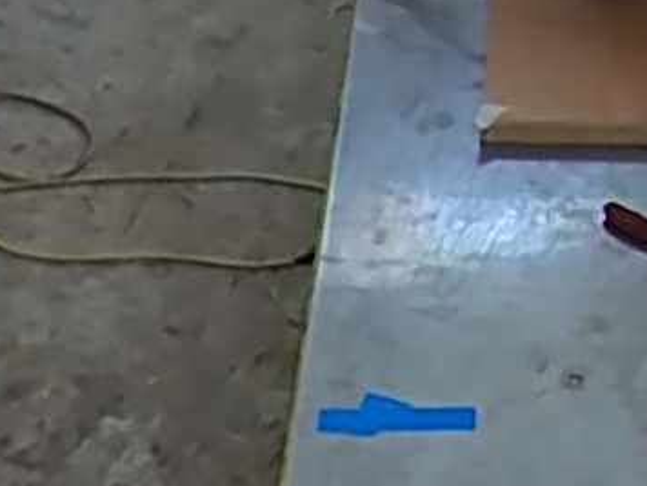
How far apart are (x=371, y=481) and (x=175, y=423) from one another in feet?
3.383

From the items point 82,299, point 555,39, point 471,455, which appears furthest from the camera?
point 82,299

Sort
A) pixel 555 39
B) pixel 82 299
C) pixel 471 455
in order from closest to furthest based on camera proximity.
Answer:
1. pixel 471 455
2. pixel 555 39
3. pixel 82 299

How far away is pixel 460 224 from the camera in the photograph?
2.637 ft

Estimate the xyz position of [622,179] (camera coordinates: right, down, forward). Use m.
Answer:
(0.182, -0.040, 0.810)

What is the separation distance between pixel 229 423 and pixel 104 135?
0.650 meters

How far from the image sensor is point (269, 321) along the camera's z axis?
178.0 cm

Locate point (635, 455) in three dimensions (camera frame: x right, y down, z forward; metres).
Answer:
(0.156, 0.107, 0.661)

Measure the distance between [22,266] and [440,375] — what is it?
1.277m

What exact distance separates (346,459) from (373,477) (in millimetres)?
19

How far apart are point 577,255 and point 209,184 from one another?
125.2 cm

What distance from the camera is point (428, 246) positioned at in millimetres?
793

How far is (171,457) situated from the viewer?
5.403ft

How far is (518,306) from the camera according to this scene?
2.445ft

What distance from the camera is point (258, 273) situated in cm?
183.5

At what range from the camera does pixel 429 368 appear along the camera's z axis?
0.720 meters

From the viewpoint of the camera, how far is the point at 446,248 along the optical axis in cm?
79.0

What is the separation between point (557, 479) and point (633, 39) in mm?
364

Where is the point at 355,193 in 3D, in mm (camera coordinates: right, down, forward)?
(20, -30, 841)

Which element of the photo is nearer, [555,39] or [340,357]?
[340,357]

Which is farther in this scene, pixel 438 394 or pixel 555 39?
pixel 555 39

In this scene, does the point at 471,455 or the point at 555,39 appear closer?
the point at 471,455

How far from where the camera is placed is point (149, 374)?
1.742 m
